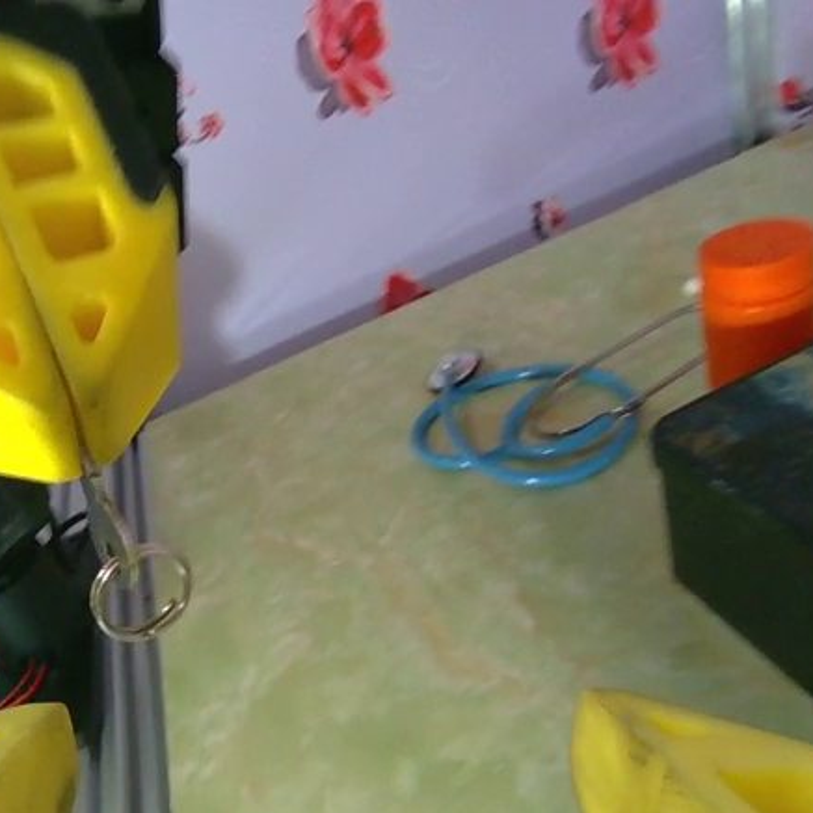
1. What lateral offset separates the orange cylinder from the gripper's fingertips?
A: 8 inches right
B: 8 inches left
A
